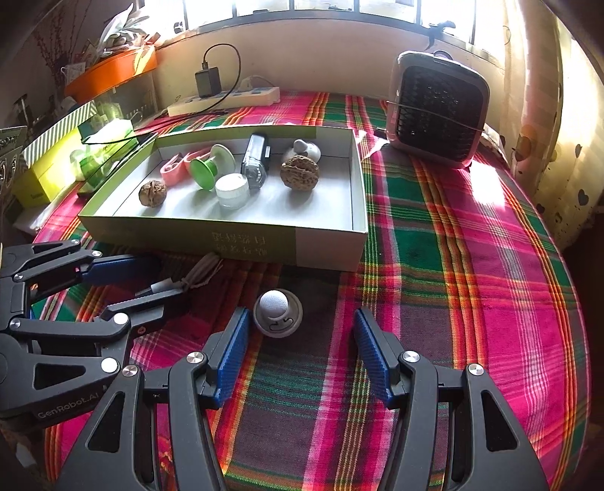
Give me the signed offset of the white ball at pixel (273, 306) from the camera along each of the axes x right, y forward, z up, in inches.
Answer: (-0.5, 3.9, -0.9)
